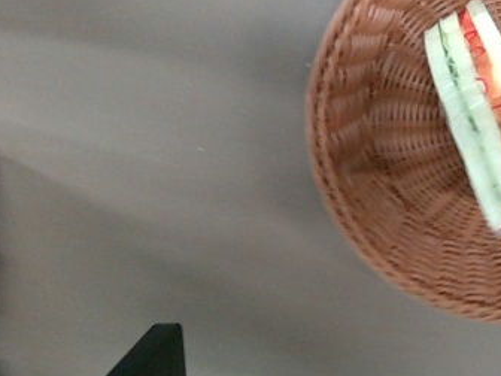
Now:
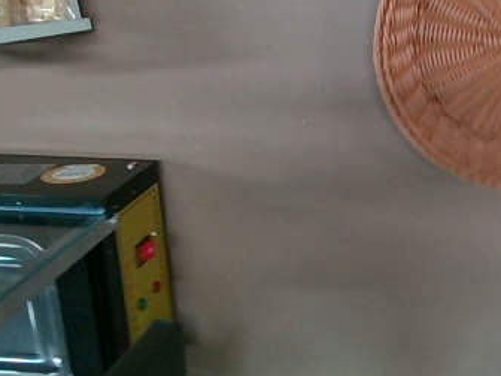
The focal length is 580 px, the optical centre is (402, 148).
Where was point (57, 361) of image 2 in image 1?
out of view
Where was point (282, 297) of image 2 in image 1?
hidden
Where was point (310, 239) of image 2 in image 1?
[181, 302]
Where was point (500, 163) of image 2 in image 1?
[451, 273]
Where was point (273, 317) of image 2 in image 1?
out of view
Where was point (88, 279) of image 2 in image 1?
out of view
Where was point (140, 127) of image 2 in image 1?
out of view
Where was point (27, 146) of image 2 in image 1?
out of view
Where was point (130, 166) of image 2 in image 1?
out of view
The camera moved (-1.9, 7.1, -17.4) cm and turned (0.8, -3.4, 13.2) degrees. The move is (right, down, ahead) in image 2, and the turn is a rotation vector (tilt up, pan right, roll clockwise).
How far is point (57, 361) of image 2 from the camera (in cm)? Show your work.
Same point in image 1: out of view, so can't triangulate
Depth by eye ≈ 60.6 cm
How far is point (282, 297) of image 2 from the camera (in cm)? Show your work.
Same point in image 1: hidden, so can't triangulate
Depth by eye ≈ 70.9 cm
